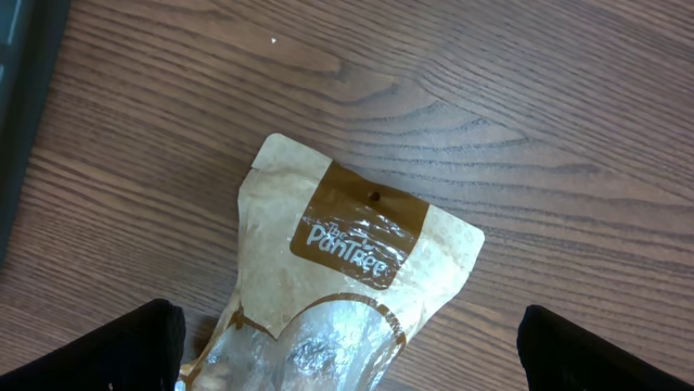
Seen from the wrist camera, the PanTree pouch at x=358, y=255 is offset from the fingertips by 0.6cm right.
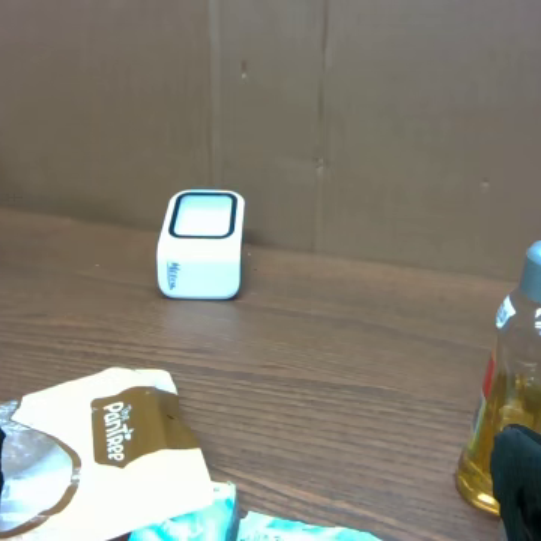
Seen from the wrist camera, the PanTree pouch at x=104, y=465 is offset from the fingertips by 9.4cm left.
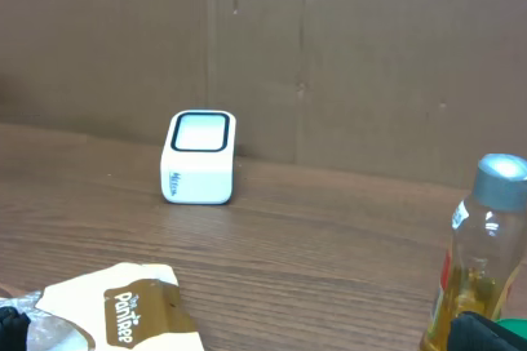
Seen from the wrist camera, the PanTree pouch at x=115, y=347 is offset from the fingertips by 9.3cm left.
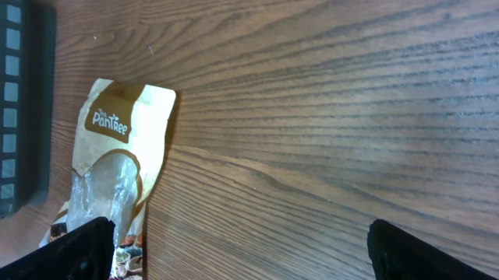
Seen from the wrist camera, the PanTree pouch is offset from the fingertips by 13.6cm left.
